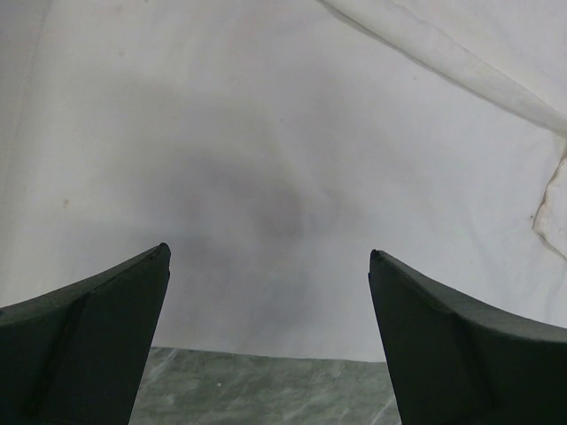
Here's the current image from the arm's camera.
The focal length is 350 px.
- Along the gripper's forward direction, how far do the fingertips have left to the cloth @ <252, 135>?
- 9.6 centimeters
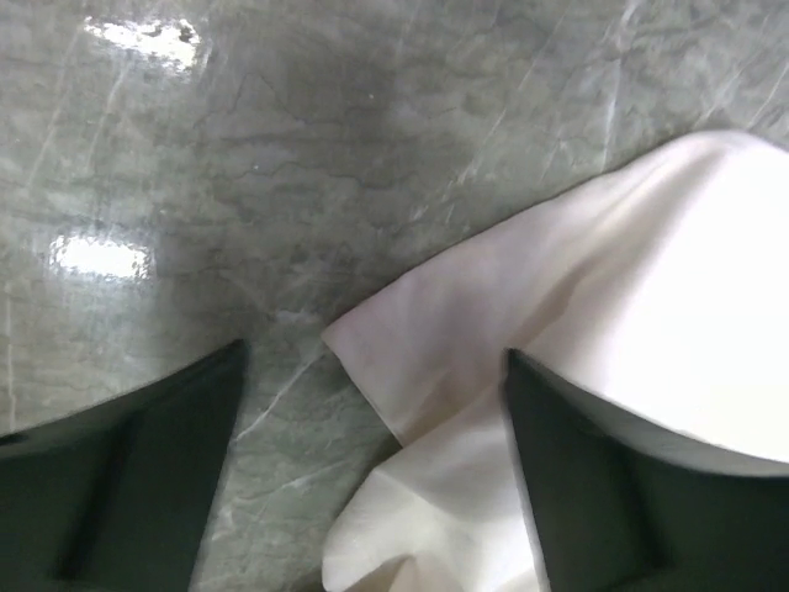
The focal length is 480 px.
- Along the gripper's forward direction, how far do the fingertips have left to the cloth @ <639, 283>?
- 3.2 centimeters
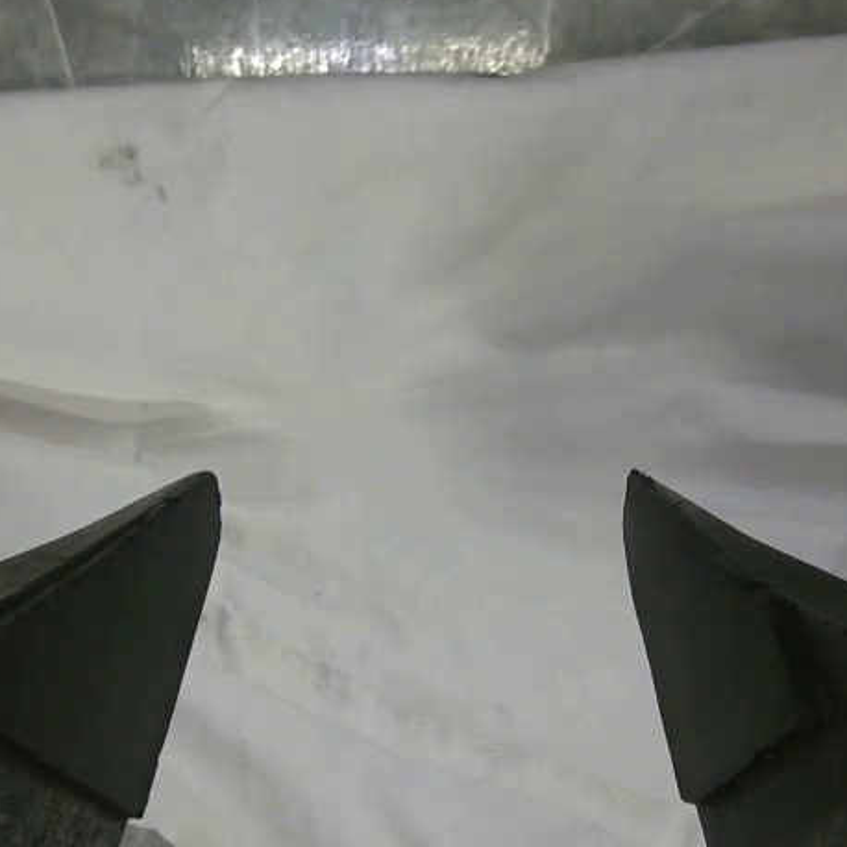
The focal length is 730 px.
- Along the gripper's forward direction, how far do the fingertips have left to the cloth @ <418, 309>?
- 6.8 centimeters
